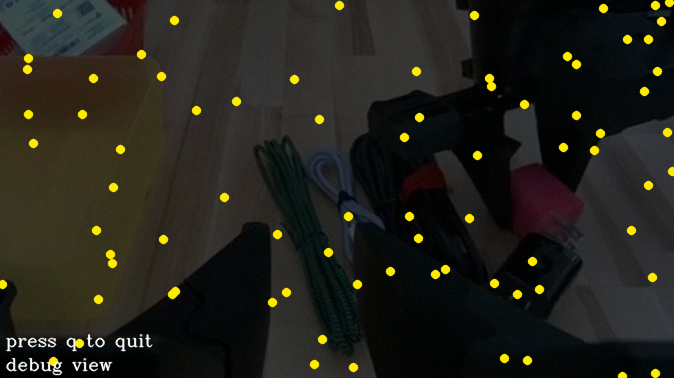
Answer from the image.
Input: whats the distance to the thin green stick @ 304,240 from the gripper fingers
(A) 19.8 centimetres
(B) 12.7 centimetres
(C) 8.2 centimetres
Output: A
